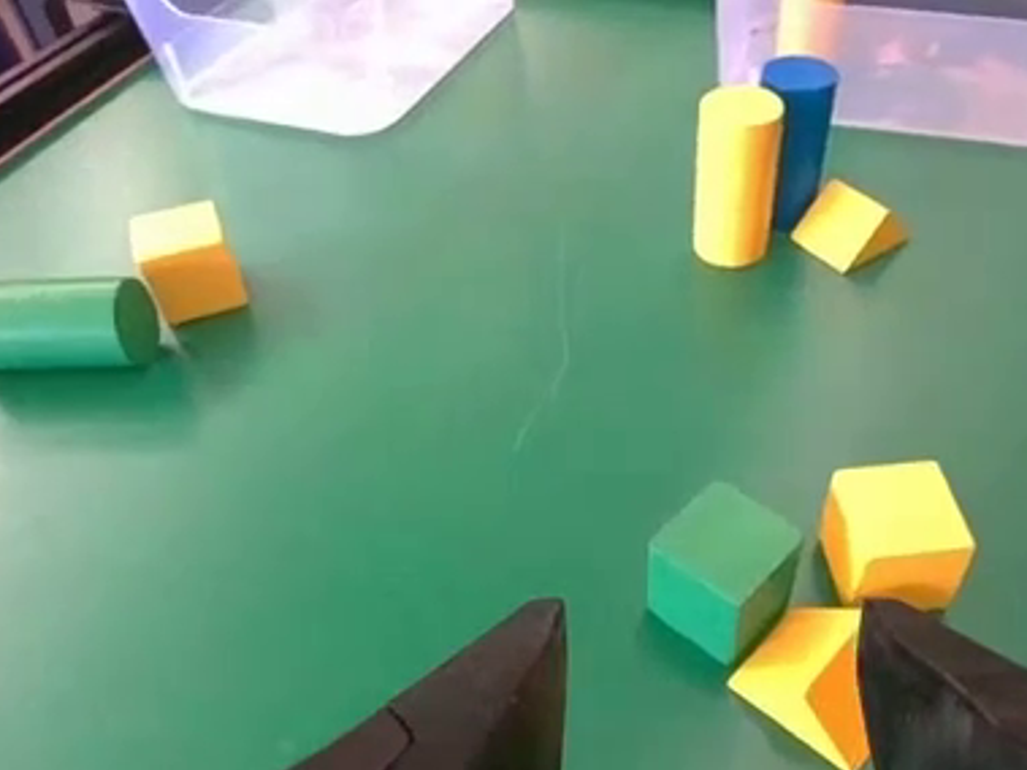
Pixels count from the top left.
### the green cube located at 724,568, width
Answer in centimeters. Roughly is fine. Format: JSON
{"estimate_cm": 4}

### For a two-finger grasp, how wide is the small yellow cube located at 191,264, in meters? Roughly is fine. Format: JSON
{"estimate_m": 0.03}

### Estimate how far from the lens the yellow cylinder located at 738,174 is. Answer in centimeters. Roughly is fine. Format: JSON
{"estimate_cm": 32}

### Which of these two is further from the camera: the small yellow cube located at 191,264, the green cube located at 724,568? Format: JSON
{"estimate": "small yellow cube"}

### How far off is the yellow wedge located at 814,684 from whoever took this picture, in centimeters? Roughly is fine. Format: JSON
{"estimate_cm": 21}

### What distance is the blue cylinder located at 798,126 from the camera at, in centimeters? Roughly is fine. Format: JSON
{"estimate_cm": 33}

